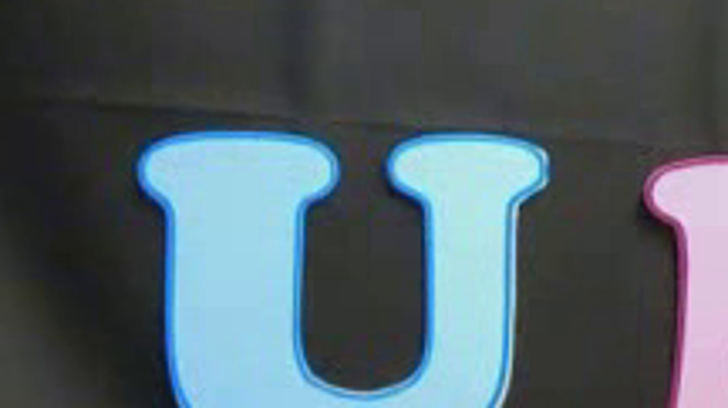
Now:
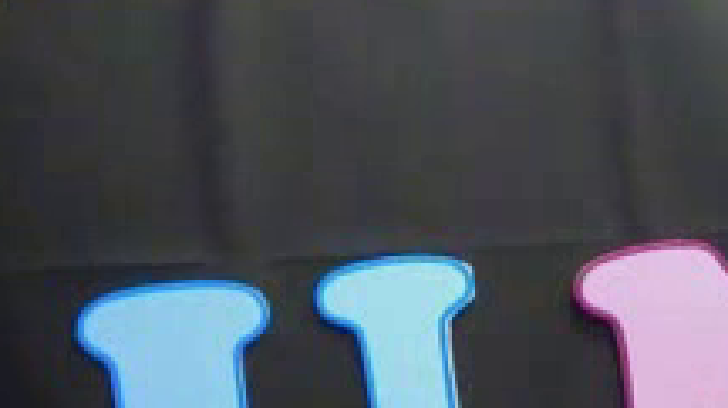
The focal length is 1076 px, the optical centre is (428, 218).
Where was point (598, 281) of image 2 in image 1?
[668, 187]
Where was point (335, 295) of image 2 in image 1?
[408, 164]
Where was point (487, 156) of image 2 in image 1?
[575, 49]
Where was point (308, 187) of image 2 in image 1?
[394, 54]
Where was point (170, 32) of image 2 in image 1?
out of view
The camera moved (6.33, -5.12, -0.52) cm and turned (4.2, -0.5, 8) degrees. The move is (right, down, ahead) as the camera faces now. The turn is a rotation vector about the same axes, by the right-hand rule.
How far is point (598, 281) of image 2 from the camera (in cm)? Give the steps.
In image 1: (668, 187)
Lens distortion: too large to triangulate
Depth by eye ≈ 87.1 cm
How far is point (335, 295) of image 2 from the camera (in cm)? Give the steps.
In image 1: (408, 164)
Lens distortion: too large to triangulate
Depth by eye ≈ 86.7 cm
